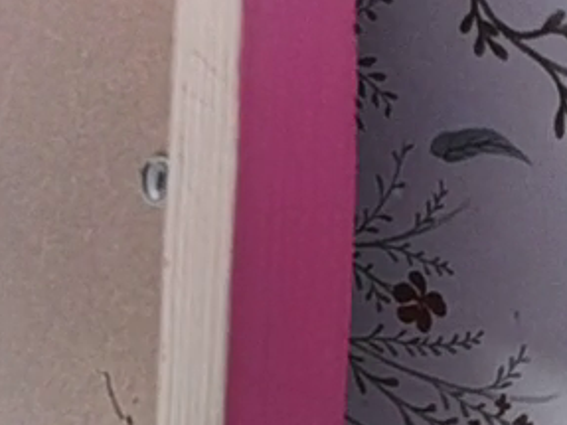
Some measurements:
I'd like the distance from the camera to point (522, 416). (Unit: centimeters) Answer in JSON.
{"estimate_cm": 13.5}
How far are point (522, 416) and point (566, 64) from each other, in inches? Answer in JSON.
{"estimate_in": 2.9}
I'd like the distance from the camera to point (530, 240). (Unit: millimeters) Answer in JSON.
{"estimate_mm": 133}
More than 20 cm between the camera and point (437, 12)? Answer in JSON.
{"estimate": false}
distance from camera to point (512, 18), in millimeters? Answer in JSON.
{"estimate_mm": 131}
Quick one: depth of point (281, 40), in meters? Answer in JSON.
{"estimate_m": 0.078}
